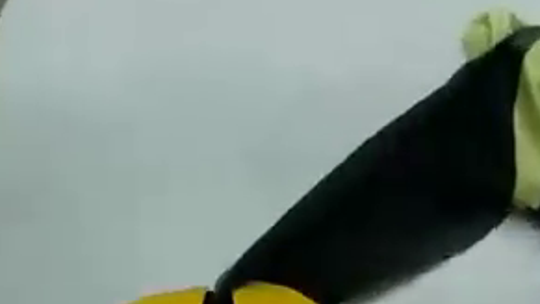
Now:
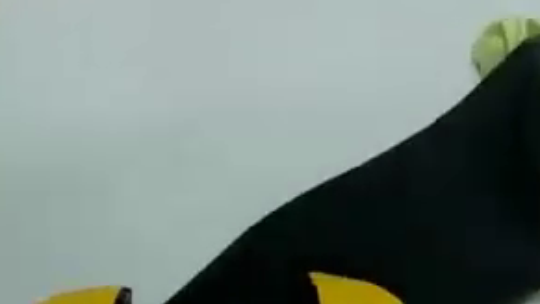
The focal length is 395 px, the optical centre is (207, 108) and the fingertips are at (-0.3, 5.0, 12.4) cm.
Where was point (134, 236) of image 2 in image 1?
[147, 204]
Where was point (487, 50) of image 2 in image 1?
[473, 36]
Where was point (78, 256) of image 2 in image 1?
[98, 226]
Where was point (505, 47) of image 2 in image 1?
[490, 35]
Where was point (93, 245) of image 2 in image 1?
[111, 214]
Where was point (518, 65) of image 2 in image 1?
[498, 51]
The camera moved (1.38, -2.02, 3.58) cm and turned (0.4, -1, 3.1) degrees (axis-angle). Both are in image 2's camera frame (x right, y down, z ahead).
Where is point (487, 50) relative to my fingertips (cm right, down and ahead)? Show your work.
In image 1: (473, 36)
Lens distortion: too large to triangulate
Estimated depth ≈ 23.2 cm
Right of the camera ≈ 20.3 cm
Down from the camera ≈ -4.1 cm
Offset = (right, down, depth) − fingertips = (20.3, -4.1, 23.2) − (-0.3, 5.0, 12.4) = (20.6, -9.1, 10.8) cm
Between the fingers? no
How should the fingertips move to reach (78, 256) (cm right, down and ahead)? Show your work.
In image 1: (98, 226)
Lens distortion: too large to triangulate
Estimated depth ≈ 18.6 cm
Right of the camera ≈ -6.6 cm
Down from the camera ≈ 7.7 cm
Offset = (right, down, depth) − fingertips = (-6.6, 7.7, 18.6) − (-0.3, 5.0, 12.4) = (-6.3, 2.7, 6.2) cm
Between the fingers? no
